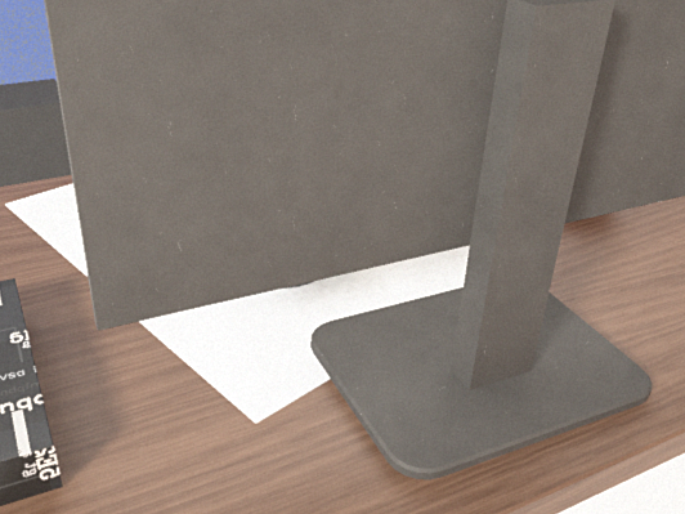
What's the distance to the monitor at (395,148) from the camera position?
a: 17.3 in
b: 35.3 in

a: 17.3 in

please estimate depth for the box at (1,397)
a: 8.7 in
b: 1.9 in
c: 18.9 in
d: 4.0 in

c: 18.9 in

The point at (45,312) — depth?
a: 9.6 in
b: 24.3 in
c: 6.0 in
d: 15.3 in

b: 24.3 in

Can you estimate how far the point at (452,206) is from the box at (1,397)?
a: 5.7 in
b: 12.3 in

b: 12.3 in

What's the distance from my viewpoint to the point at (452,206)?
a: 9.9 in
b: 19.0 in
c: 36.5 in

b: 19.0 in

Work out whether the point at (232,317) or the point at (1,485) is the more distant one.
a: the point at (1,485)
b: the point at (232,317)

b: the point at (232,317)

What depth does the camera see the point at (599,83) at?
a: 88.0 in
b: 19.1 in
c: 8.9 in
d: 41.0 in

b: 19.1 in

